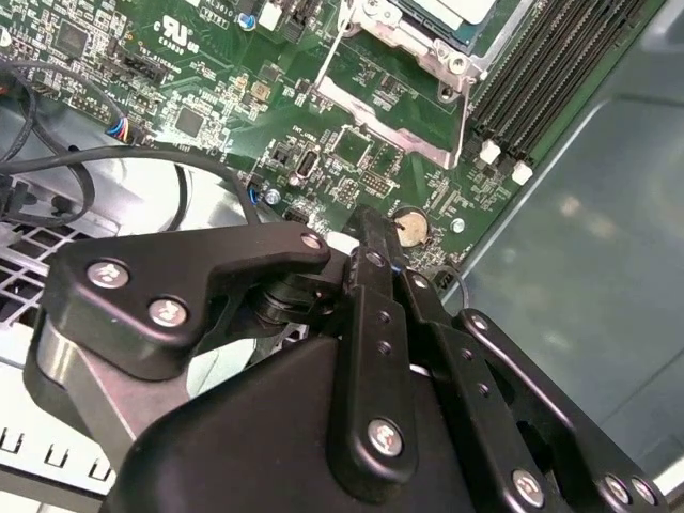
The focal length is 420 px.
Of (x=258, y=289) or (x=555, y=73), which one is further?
(x=555, y=73)

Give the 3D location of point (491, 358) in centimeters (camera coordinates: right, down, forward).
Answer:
(4.0, 2.7, 11.1)

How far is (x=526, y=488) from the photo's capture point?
2.59 inches

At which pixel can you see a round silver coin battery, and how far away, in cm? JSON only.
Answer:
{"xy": [408, 227], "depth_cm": 22.9}

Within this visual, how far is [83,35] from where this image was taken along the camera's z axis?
18.7 cm

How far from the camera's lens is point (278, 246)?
0.341 feet

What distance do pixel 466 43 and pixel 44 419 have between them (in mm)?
245

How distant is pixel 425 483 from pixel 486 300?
0.522 ft

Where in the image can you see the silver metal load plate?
(383, 127)

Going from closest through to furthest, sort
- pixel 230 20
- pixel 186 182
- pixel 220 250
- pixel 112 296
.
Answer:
pixel 112 296 < pixel 220 250 < pixel 230 20 < pixel 186 182

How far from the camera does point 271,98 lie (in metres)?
0.20

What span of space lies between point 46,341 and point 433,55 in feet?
0.61

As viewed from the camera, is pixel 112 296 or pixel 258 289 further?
pixel 258 289

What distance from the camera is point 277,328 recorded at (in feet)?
0.36

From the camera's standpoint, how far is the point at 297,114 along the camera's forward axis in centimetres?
20.7

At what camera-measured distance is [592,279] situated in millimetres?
160

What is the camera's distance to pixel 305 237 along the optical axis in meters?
0.12

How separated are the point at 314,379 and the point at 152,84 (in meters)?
0.18

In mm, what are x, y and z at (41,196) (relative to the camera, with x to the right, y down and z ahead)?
(-167, -32, 233)
